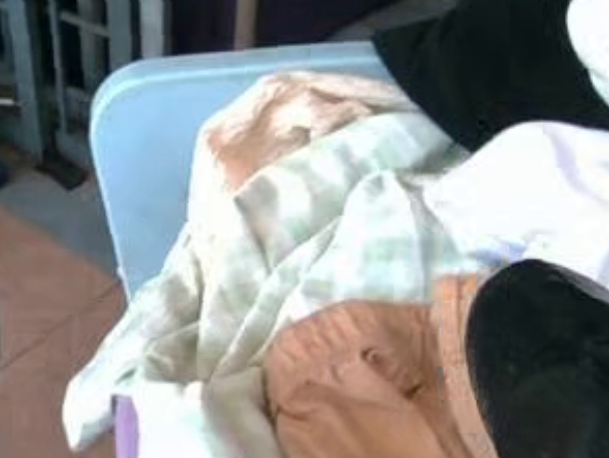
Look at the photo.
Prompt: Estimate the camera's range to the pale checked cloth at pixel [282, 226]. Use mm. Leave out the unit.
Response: 407

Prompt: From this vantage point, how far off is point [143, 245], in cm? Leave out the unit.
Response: 50.2

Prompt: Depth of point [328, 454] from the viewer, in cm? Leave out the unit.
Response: 30.3

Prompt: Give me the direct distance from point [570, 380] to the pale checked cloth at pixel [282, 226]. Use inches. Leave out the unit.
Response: 12.9

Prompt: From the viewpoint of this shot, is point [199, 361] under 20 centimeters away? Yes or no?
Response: no

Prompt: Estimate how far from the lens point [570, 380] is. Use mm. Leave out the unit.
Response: 82

